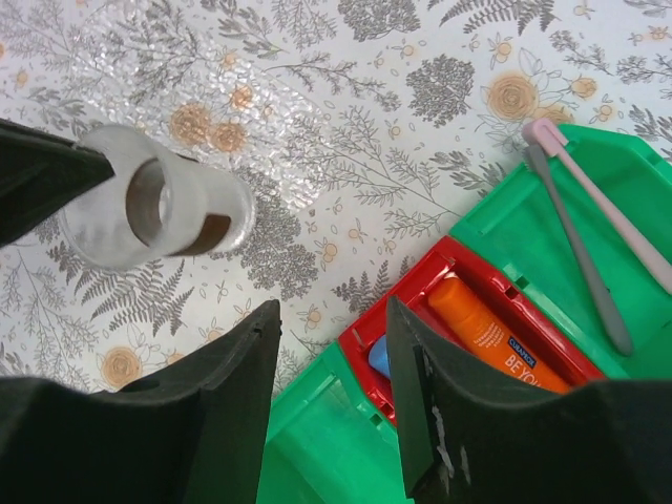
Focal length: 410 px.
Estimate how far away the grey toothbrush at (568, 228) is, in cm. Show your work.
True span ≈ 17.9 cm
Edge pixels: (529, 145), (628, 355)
Span in pixels = √((628 - 529)² + (355 - 145)²) = 232 px
Distance from the camera = focal length × true span / span in pixels = 410 × 17.9 / 232 = 31.6 cm
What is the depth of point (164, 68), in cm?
39.2
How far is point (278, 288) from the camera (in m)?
0.37
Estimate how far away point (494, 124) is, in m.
0.35
